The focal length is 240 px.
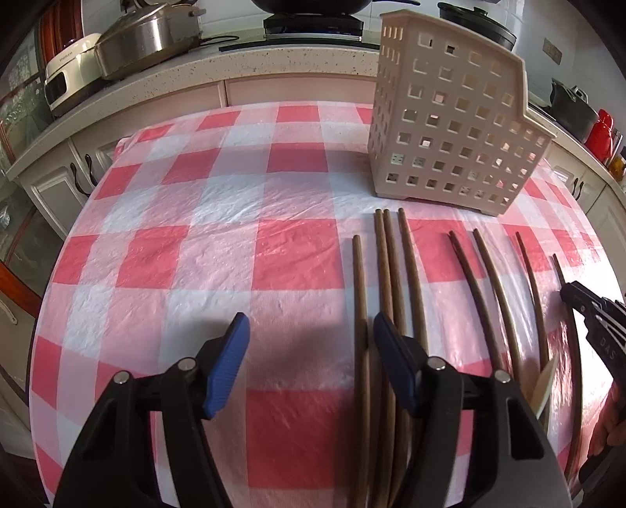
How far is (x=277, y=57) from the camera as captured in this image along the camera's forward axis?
239 mm

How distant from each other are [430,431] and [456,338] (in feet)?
0.320

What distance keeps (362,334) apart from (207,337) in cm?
8.8

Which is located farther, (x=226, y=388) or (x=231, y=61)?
(x=231, y=61)

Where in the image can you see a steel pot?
(144, 35)

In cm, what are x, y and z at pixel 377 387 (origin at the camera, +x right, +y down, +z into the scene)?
(3.5, 6.9, 11.1)

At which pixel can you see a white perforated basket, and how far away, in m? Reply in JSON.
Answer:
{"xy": [449, 136], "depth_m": 0.134}

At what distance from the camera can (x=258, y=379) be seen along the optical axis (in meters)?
0.113

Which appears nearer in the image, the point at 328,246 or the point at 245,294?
the point at 245,294

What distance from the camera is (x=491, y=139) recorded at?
0.411 ft

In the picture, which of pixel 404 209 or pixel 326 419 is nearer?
pixel 326 419

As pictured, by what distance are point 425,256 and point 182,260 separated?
0.566 feet

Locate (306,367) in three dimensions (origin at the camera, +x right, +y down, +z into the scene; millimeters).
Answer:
(-3, 58, 118)

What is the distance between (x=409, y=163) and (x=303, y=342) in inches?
5.62

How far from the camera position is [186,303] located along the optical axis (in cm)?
13.5

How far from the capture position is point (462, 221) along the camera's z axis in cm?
18.1

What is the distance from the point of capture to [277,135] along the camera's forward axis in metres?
0.250

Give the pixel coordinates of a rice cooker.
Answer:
(66, 70)

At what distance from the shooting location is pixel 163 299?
0.136 metres

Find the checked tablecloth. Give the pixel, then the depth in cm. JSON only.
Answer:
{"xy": [195, 254], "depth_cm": 15.6}

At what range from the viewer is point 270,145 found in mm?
237
